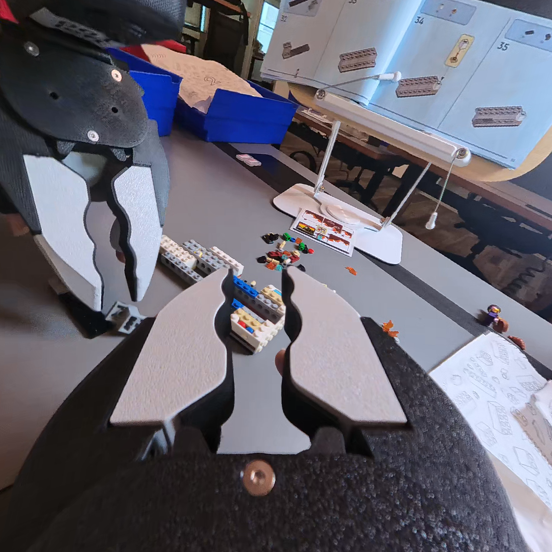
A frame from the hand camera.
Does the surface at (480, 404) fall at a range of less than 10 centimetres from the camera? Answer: No.
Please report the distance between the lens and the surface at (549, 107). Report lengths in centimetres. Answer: 31.3 centimetres.
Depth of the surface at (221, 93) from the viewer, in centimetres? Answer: 54.0 centimetres.
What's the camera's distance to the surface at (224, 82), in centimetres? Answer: 65.4 centimetres.
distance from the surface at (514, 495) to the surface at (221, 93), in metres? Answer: 0.669 metres.
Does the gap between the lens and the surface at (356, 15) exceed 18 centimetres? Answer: Yes.
